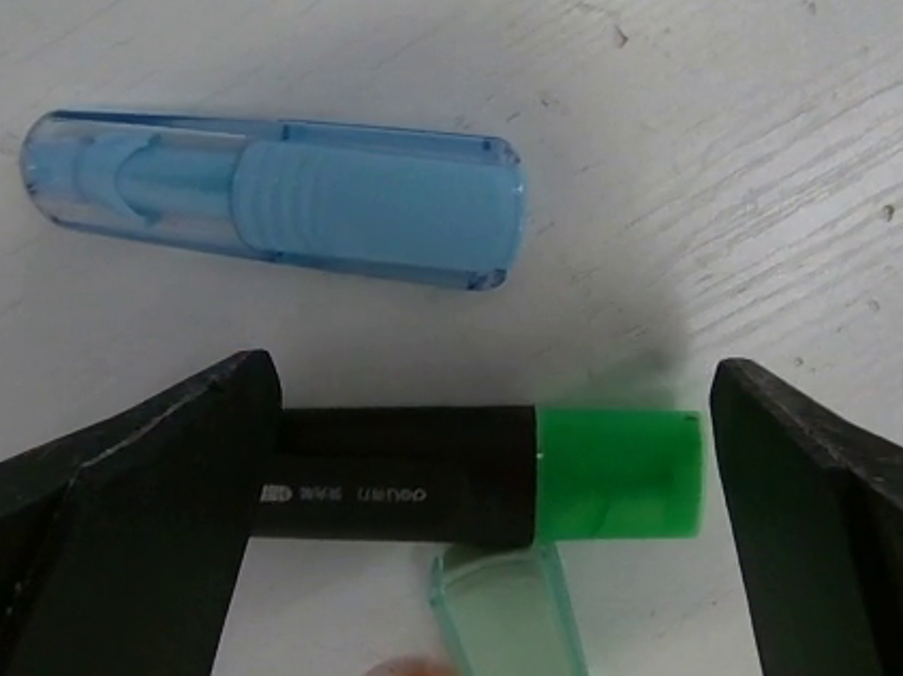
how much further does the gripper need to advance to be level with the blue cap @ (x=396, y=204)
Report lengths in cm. Still 1.8 cm.
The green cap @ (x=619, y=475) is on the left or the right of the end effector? Right.
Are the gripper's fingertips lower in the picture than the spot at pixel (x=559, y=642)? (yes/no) No.
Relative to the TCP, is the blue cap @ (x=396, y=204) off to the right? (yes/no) no
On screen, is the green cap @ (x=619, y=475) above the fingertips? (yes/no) No.
